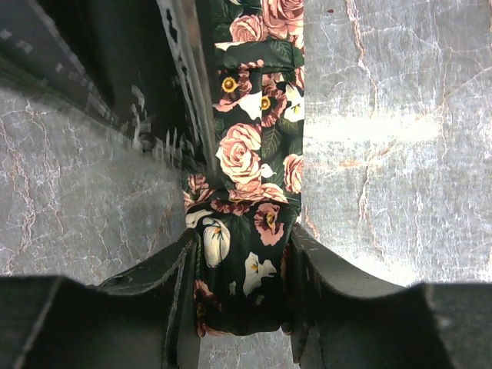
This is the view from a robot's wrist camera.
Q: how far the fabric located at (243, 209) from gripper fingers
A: About 1.9 cm straight-line.
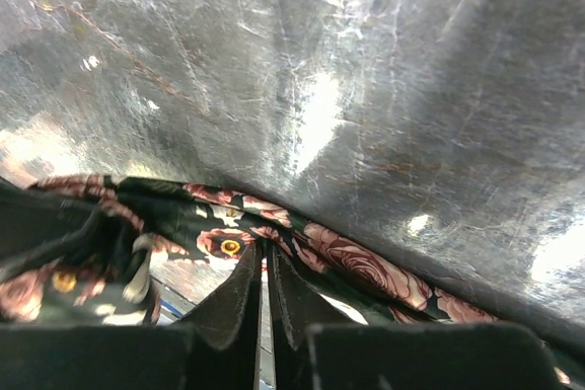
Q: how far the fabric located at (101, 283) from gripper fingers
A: About 5.8 cm straight-line.
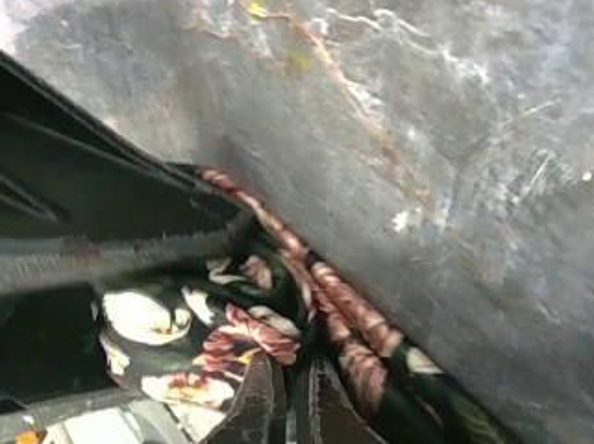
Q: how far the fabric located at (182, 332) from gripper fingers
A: About 2.5 cm straight-line.
